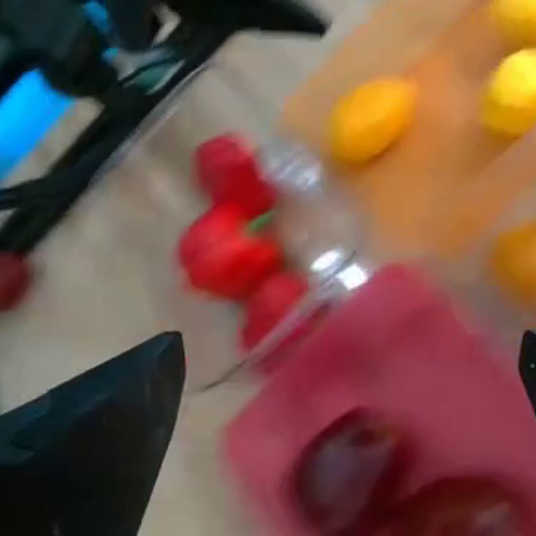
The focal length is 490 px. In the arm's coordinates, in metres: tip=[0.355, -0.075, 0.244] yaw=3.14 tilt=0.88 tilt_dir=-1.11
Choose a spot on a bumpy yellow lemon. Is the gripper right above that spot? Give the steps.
Bumpy yellow lemon: at (535, 21)
Spot straight below the gripper: (521, 432)
Error right in the picture ~ 0.061 m
Error up in the picture ~ 0.289 m
Picture right, in the arm's axes = (cos(yaw), sin(yaw)) = (cos(3.14), sin(3.14)) = (-1.000, 0.002)
Picture up, in the arm's axes = (-sin(yaw), cos(yaw)) = (-0.002, -1.000)
Move = error right * picture right + error up * picture up = 0.061 * (-1.000, 0.002) + 0.289 * (-0.002, -1.000) = (-0.062, -0.289) m
Goal = tip + move = (0.355, -0.075) + (-0.062, -0.289) = (0.293, -0.364) m
Distance to move = sqrt((-0.062)**2 + (-0.289)**2) = 0.296 m
Lined up (within 0.02 m)? 0.296 >= 0.02, so no
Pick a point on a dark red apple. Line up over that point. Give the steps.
Dark red apple: at (353, 462)
Spot straight below the gripper: (521, 432)
Error right in the picture ~ -0.091 m
Error up in the picture ~ -0.018 m
Picture right, in the arm's axes = (cos(yaw), sin(yaw)) = (cos(3.14), sin(3.14)) = (-1.000, 0.002)
Picture up, in the arm's axes = (-sin(yaw), cos(yaw)) = (-0.002, -1.000)
Move = error right * picture right + error up * picture up = -0.091 * (-1.000, 0.002) + (-0.018) * (-0.002, -1.000) = (0.091, 0.018) m
Goal = tip + move = (0.355, -0.075) + (0.091, 0.018) = (0.446, -0.057) m
Distance to move = sqrt(0.091**2 + 0.018**2) = 0.093 m
Lined up to begin with (within 0.02 m)? 0.093 >= 0.02, so no
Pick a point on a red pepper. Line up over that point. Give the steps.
Red pepper: at (230, 258)
Spot straight below the gripper: (521, 432)
Error right in the picture ~ -0.191 m
Error up in the picture ~ 0.135 m
Picture right, in the arm's axes = (cos(yaw), sin(yaw)) = (cos(3.14), sin(3.14)) = (-1.000, 0.002)
Picture up, in the arm's axes = (-sin(yaw), cos(yaw)) = (-0.002, -1.000)
Move = error right * picture right + error up * picture up = -0.191 * (-1.000, 0.002) + 0.135 * (-0.002, -1.000) = (0.191, -0.135) m
Goal = tip + move = (0.355, -0.075) + (0.191, -0.135) = (0.546, -0.210) m
Distance to move = sqrt(0.191**2 + (-0.135)**2) = 0.234 m
Lined up to begin with (within 0.02 m)? 0.234 >= 0.02, so no
